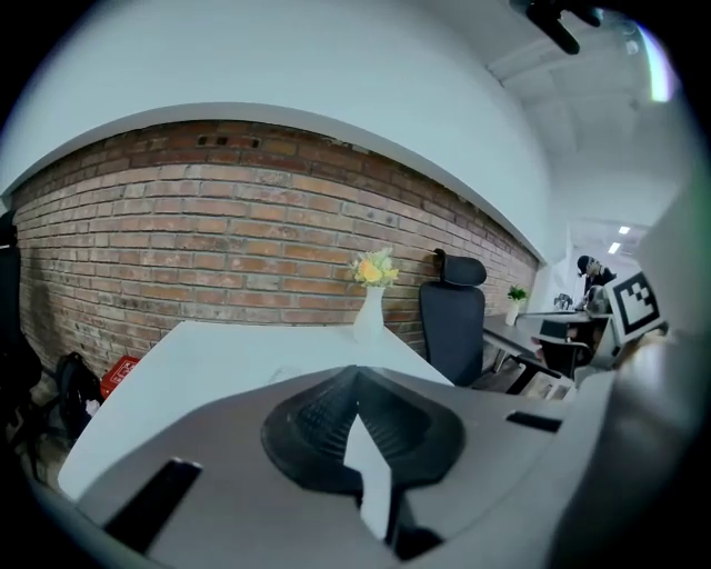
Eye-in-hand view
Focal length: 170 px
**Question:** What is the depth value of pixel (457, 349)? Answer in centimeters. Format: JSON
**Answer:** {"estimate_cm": 66.6}

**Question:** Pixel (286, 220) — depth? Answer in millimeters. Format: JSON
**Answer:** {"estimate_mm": 515}

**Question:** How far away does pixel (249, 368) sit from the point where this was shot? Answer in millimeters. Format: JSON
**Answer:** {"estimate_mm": 349}

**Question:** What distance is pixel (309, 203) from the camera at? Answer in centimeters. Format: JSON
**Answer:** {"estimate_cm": 52.8}

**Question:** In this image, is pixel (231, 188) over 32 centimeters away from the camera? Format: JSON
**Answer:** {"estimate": true}

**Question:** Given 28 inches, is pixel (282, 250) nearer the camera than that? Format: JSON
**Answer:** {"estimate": true}

